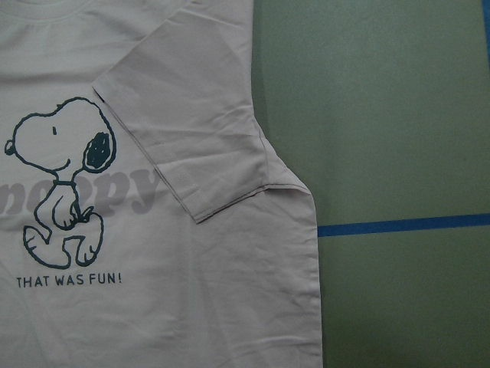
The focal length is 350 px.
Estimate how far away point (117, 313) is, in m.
0.340
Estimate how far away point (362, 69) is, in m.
0.320
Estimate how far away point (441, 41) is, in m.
0.311
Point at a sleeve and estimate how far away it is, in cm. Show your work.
Location: (178, 93)
Edges: (165, 20), (220, 209)
Size in the image = sqrt((220 - 165)^2 + (209 - 20)^2) = 197 px
Physical size ≈ 19.4 cm
Depth = focal length * physical size / size in the image = 350 * 19.4 / 197 = 34.5 cm
